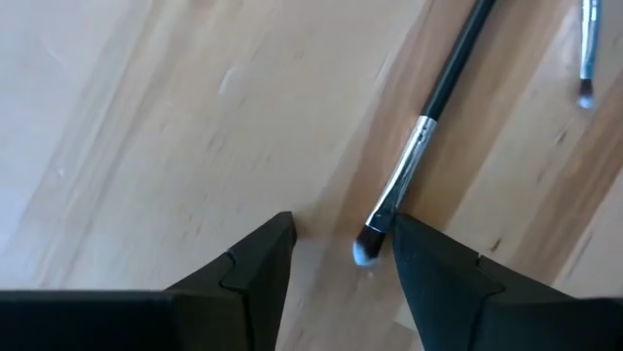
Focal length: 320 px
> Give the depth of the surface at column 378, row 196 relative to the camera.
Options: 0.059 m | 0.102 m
0.102 m
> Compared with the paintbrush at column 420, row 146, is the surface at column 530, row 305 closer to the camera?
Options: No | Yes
Yes
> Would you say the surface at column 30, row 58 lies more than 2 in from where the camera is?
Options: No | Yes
Yes
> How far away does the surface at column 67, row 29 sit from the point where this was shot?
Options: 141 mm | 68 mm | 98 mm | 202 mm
98 mm
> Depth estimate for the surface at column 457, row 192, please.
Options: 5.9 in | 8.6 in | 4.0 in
4.0 in
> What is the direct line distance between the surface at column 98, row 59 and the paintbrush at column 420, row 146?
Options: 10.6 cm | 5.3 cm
10.6 cm
